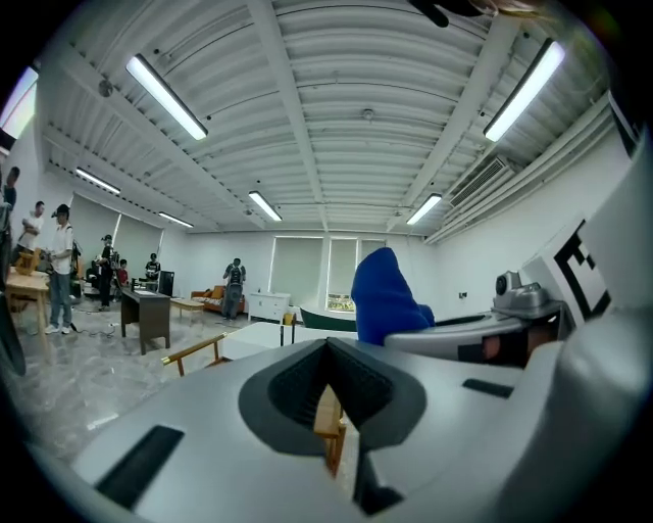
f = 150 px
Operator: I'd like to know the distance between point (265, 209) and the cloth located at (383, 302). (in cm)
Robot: 331.3 cm
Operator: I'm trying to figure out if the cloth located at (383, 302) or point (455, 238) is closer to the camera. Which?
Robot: The cloth located at (383, 302)
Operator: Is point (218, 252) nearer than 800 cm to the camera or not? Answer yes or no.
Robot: Yes
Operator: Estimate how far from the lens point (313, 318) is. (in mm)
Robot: 2784 mm
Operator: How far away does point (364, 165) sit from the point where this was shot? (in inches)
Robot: 83.7 in
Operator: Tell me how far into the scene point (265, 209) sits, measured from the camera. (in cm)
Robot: 296.6 cm
